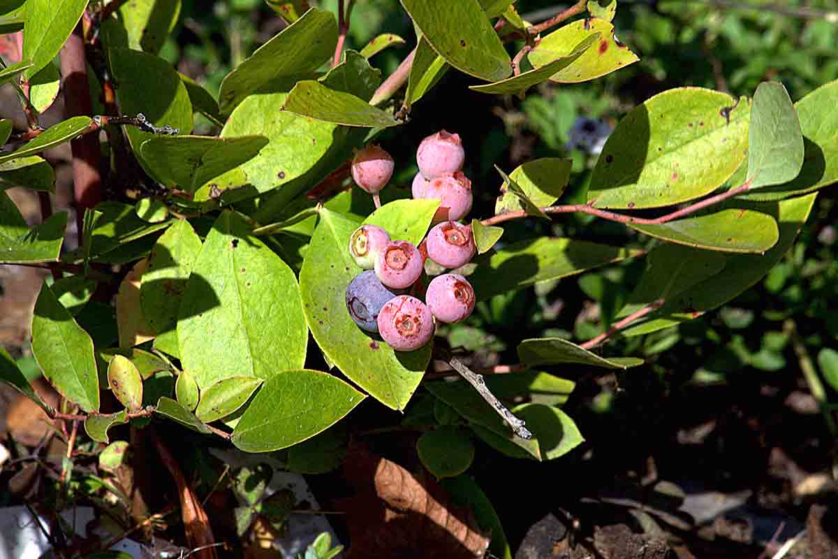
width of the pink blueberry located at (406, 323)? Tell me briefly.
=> roughly 1.1 centimetres
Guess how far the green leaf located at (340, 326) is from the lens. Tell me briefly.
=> I'd say 27.4 centimetres.
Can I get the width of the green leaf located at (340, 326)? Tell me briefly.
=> Approximately 2.4 centimetres.
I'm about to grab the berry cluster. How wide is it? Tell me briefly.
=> I'd say 2.5 centimetres.
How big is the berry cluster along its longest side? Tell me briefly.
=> It's 4.4 centimetres long.
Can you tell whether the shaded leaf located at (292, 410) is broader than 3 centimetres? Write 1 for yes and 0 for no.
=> 0
